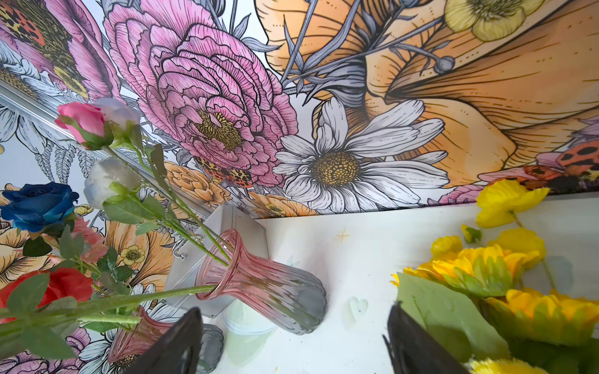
### Suppose you drive the end effector forward by 400 mm. Would you still come up short of the vase seen at (x=281, y=291)?
no

### Suppose you drive the end effector forward by 400 mm. Would you still come up short of the blue rose seen at (x=53, y=198)?
no

### Find the left/right offset of the vase seen at (x=281, y=291) relative to the tips of the gripper. No need to be exact.
left: 21 mm

### Right or left: which way to slide the gripper toward the blue rose seen at (x=53, y=198)?
left

